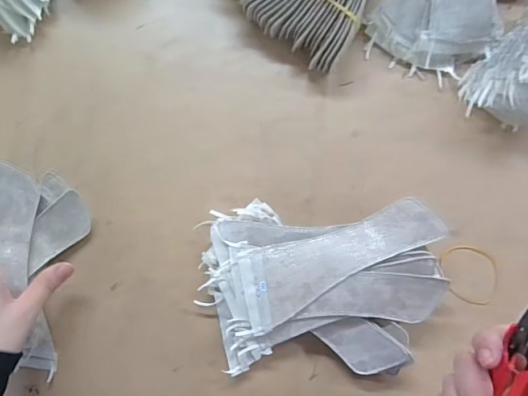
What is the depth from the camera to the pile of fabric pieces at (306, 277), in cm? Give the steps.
Edges: (199, 289), (447, 289)
Physical size across the line of sight ≈ 20.3 cm
Size in pixels = 447 - 199 = 248 px
Focal length ≈ 430 px
Depth = focal length * physical size / size in pixels = 430 * 20.3 / 248 = 35.2 cm
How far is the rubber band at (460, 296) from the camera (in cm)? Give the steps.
Edges: (468, 245), (468, 304)
Physical size across the line of sight ≈ 5.0 cm
Size in pixels = 304 - 245 = 59 px
Depth = focal length * physical size / size in pixels = 430 * 5.0 / 59 = 36.4 cm
